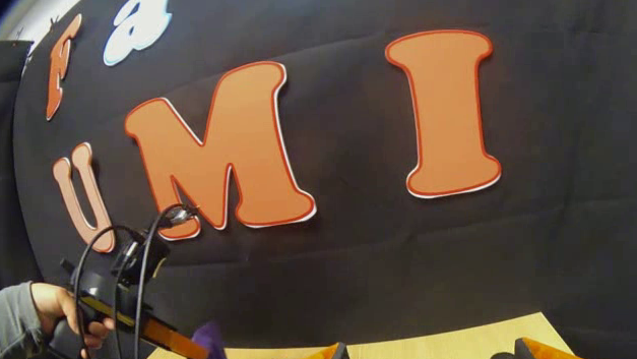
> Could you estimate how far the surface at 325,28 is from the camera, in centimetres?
45.9 cm
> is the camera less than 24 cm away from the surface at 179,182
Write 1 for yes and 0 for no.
0
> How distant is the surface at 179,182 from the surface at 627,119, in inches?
32.7 in
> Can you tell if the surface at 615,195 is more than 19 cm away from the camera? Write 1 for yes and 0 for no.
1
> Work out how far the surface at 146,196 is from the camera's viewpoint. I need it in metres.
0.605 m
